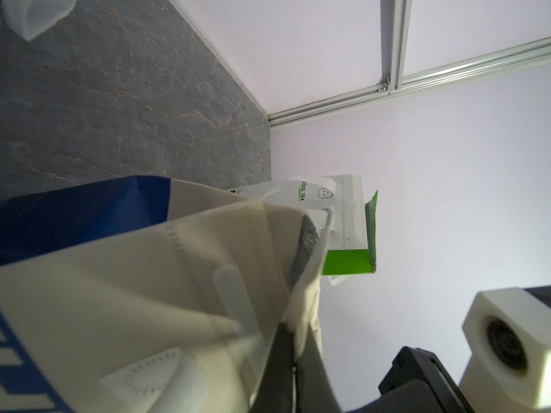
Looking through the camera, point x=215, y=173 is about 0.46 meters away.
Looking through the camera, point x=162, y=57 is about 0.37 meters away.
Looking through the camera, point x=350, y=382 is about 0.62 meters away.
